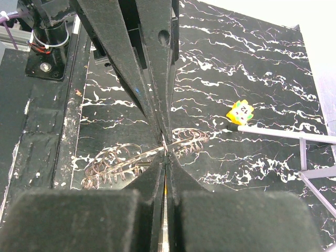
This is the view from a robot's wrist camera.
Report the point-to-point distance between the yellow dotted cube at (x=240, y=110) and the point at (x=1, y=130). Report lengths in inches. roughly 20.0 inches
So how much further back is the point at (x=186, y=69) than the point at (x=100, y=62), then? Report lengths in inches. roughly 13.6 inches
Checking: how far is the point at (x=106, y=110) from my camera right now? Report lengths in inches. roughly 17.0 inches
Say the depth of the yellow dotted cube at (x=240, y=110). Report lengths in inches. roughly 20.5 inches
